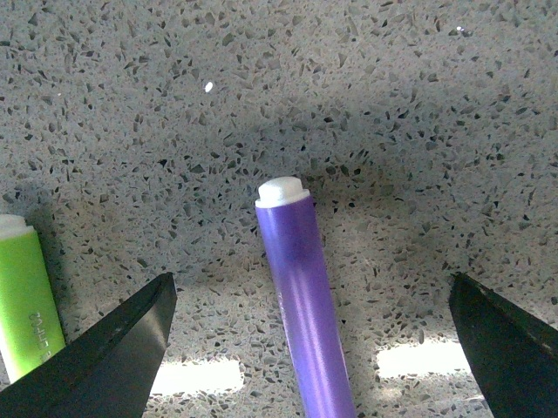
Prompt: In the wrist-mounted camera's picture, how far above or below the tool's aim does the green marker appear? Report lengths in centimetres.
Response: 1.2 down

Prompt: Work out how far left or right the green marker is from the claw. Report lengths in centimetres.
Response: 8.1 left

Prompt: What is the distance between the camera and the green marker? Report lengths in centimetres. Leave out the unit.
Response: 10.1

